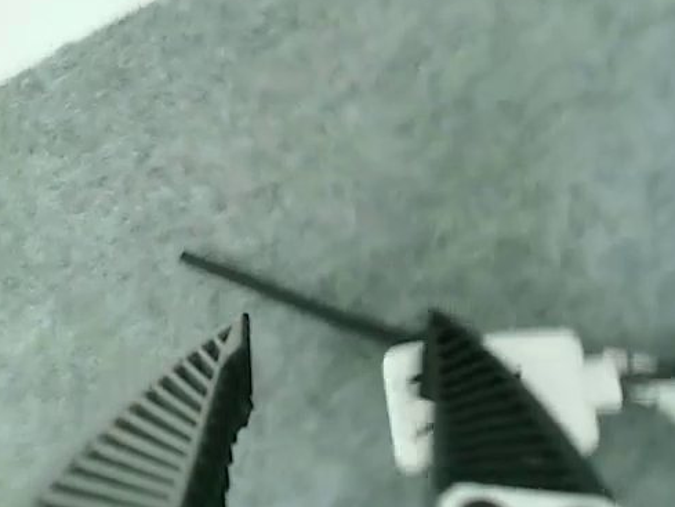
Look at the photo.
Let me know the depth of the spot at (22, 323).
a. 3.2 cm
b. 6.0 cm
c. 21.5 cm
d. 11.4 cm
c

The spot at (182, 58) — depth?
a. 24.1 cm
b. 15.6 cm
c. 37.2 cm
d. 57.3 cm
a

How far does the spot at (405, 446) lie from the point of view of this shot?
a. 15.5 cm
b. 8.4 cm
a

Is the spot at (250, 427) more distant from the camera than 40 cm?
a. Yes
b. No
b

